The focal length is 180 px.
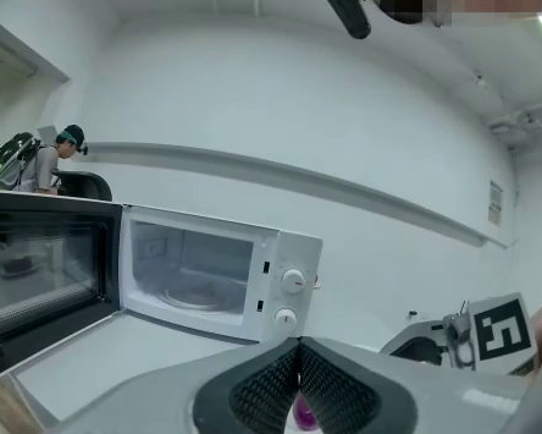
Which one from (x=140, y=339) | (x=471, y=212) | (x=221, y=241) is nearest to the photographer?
(x=140, y=339)

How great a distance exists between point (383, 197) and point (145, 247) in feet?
5.358

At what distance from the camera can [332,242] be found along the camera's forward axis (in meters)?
1.444

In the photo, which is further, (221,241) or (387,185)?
(387,185)

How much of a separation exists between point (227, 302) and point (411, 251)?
5.787ft

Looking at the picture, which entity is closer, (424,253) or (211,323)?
(211,323)

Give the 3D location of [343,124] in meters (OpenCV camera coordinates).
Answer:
(0.553, -0.762, 1.359)

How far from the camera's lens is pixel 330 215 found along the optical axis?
1.455 metres

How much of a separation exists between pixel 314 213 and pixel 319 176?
0.956ft

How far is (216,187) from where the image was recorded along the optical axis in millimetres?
1467

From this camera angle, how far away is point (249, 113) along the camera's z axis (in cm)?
136.2

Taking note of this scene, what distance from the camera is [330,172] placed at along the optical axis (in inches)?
52.69

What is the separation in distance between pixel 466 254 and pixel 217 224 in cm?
262.8

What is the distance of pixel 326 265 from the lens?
143.4 centimetres

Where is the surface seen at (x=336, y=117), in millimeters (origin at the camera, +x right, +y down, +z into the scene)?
(493, -808, 1362)

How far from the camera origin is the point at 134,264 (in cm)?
39.4

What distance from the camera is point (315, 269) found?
0.302 meters

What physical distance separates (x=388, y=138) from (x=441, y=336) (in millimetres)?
1673

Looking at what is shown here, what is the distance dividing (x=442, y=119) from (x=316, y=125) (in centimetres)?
145.2

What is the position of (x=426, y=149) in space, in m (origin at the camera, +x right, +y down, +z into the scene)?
(1.415, -0.696, 1.352)

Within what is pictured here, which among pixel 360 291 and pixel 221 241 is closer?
pixel 221 241

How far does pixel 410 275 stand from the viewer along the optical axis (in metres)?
1.419

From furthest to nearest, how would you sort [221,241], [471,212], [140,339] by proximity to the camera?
[471,212] → [221,241] → [140,339]
